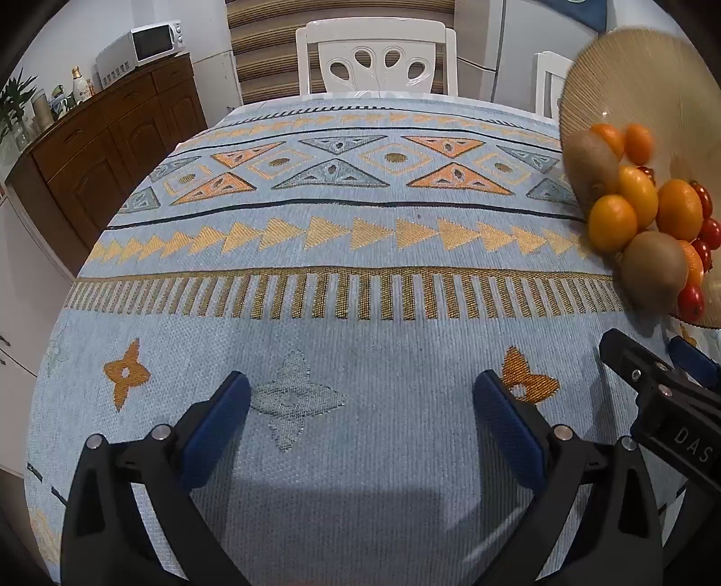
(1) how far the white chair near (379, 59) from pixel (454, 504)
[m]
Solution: 0.728 meters.
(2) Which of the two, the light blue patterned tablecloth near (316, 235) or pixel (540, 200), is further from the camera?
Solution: Pixel (540, 200).
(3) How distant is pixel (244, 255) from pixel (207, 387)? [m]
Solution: 0.080 meters.
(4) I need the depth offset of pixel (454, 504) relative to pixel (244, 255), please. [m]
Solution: -0.073 meters.
